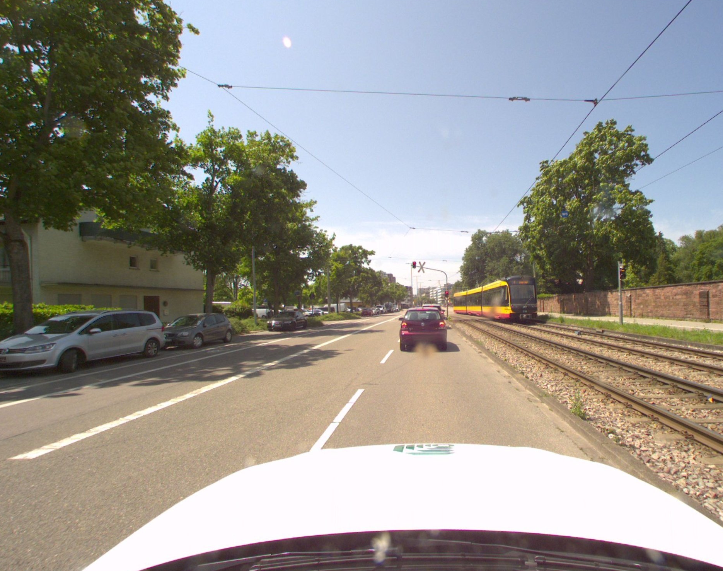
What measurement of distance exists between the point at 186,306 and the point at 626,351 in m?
31.5

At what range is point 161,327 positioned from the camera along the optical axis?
599 inches

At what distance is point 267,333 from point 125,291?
10.00 m

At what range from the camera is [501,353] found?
35.6 feet

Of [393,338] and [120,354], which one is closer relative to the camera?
[120,354]

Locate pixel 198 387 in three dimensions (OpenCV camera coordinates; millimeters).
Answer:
(-3043, 1950, 7720)

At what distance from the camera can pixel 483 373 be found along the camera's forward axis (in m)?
7.77

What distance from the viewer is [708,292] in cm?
1649

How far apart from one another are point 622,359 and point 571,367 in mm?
1667

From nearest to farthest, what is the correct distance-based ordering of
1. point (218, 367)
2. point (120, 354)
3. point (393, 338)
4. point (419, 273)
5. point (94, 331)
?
1. point (218, 367)
2. point (94, 331)
3. point (120, 354)
4. point (393, 338)
5. point (419, 273)

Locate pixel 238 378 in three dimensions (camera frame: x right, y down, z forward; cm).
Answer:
(-257, 200, 852)

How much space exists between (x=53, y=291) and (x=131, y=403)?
21713 mm

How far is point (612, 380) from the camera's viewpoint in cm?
668

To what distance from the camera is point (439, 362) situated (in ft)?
31.3

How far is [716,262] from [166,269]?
300ft

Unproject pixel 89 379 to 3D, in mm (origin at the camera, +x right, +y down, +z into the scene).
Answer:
(-6541, 2314, 10281)

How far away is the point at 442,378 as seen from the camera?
7.47m

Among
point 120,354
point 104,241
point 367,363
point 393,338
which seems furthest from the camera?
point 104,241

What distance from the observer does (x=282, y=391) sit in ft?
23.4

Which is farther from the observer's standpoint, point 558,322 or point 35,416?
point 558,322

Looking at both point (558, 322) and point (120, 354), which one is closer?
point (120, 354)

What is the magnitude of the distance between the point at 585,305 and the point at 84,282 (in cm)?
3715

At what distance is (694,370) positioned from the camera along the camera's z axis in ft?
23.7
